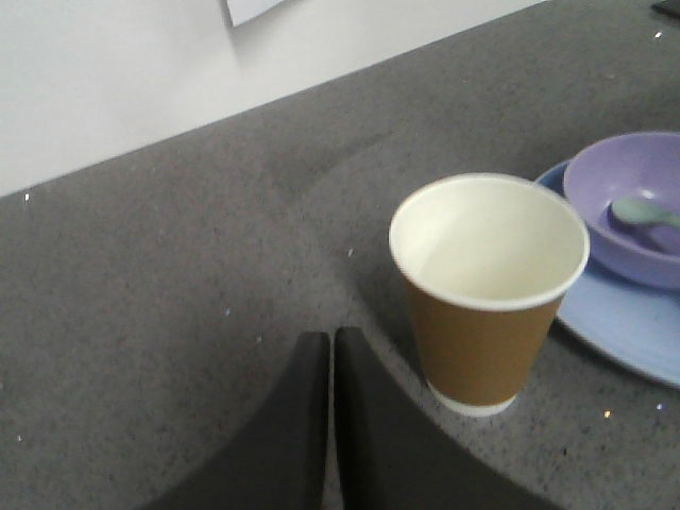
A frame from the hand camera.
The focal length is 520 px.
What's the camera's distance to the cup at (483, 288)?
The cup at (483, 288) sits 0.294 metres from the camera.
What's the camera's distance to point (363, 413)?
Point (363, 413) sits 0.082 metres from the camera.
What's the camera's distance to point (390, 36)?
Point (390, 36) sits 0.624 metres from the camera.
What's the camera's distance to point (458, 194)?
Point (458, 194) sits 0.279 metres from the camera.
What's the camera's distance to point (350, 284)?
Point (350, 284) sits 0.389 metres from the camera.
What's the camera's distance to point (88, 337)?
Point (88, 337) sits 0.385 metres from the camera.
